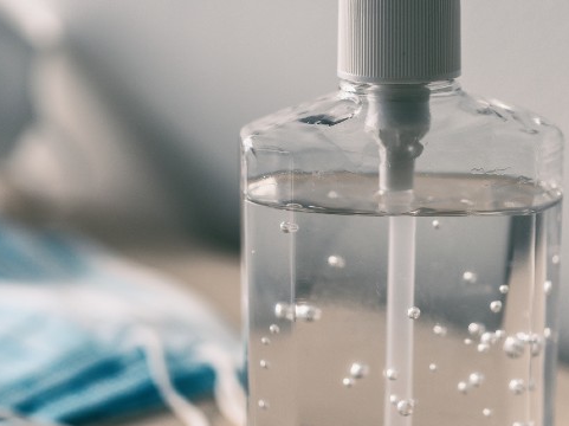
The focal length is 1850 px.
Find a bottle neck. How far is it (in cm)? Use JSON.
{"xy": [400, 89], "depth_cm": 38.0}
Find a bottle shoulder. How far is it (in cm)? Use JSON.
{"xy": [437, 165], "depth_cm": 38.4}
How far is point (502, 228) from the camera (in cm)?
38.3
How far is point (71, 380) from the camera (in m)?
0.47
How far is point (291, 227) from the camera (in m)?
0.39
